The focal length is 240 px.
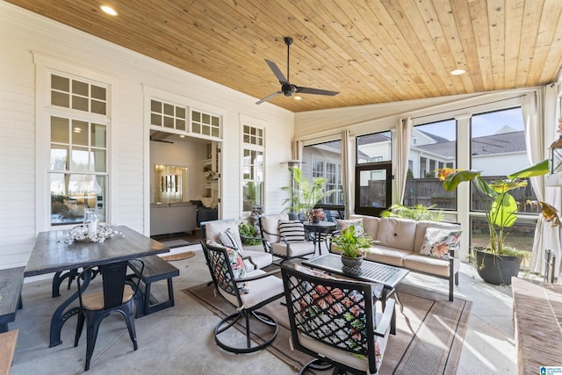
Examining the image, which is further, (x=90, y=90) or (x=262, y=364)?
(x=90, y=90)

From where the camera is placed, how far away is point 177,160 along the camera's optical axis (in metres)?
8.85

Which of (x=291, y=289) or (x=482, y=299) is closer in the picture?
(x=291, y=289)

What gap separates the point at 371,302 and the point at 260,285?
1.36 meters

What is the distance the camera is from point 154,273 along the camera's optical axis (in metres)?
2.85

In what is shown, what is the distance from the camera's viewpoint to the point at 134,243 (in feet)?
8.63

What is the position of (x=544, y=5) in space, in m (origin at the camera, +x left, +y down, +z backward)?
(-2.56, -1.76, -2.37)

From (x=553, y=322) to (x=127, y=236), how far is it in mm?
3961

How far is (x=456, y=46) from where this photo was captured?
3.22m

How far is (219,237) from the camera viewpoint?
10.4ft

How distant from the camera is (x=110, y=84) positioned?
4262 mm

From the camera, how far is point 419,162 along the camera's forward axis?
5449 millimetres

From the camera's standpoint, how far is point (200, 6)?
3014mm

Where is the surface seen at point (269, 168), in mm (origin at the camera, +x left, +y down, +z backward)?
(340, -555, -7008)

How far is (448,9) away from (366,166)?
394 cm

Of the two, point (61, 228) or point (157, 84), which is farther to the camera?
point (157, 84)

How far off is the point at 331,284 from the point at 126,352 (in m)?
2.04

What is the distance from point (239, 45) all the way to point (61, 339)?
13.9 ft

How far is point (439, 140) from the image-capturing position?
207 inches

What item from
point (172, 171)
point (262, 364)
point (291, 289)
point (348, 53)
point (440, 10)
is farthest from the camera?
point (172, 171)

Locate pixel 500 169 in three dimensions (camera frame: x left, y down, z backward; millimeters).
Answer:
(-4127, -347, -4598)

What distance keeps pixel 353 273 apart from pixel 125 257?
2.26m

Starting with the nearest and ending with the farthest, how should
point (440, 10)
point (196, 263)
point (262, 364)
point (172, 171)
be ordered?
1. point (262, 364)
2. point (440, 10)
3. point (196, 263)
4. point (172, 171)
